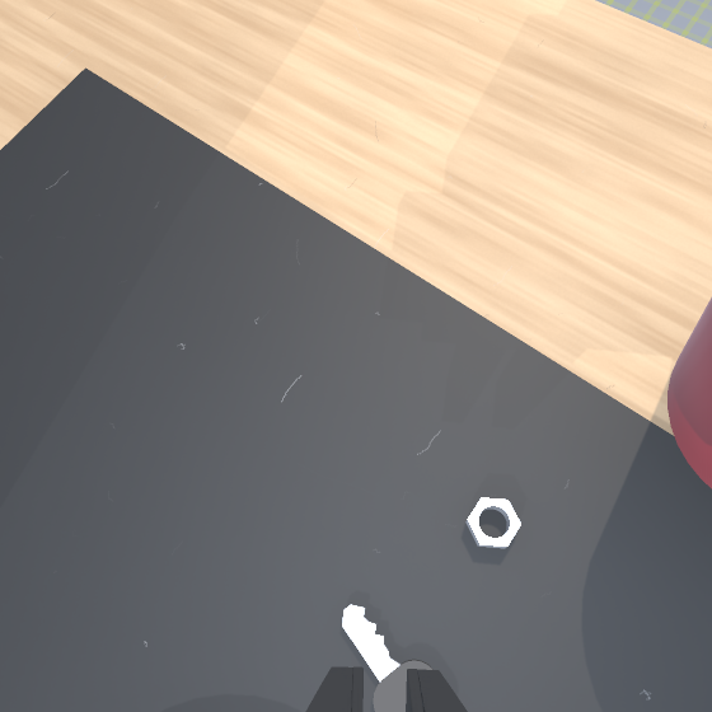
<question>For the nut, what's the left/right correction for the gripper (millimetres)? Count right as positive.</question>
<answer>35</answer>
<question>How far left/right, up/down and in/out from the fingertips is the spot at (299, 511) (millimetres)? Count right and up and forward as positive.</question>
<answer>(-23, 15, 72)</answer>
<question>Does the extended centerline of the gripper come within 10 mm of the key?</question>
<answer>no</answer>
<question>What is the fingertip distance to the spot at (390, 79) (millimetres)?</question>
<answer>210</answer>
